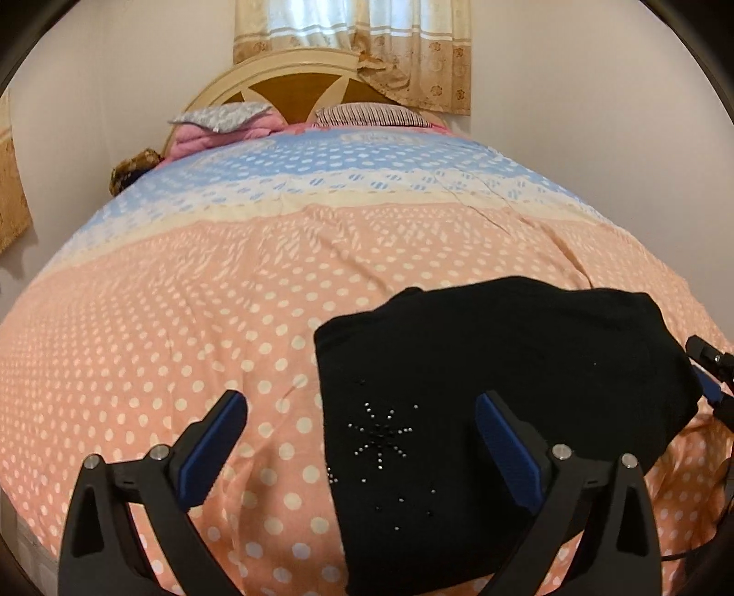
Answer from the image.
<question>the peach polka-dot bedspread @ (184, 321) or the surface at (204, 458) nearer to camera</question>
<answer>The surface at (204, 458) sits closer.</answer>
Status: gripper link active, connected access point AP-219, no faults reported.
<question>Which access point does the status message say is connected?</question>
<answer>AP-219</answer>
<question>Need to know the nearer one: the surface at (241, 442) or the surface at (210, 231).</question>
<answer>Pretty sure it's the surface at (241, 442).</answer>
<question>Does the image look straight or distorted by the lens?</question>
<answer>It looks distorted, with a wide-angle fisheye curve and dark rounded corners.</answer>
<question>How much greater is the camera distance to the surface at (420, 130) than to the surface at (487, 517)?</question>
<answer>Roughly 1071mm.</answer>
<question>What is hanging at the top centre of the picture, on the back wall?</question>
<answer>Patterned curtains</answer>
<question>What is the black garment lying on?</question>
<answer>The black garment is lying on the bed, on top of the bedspread.</answer>
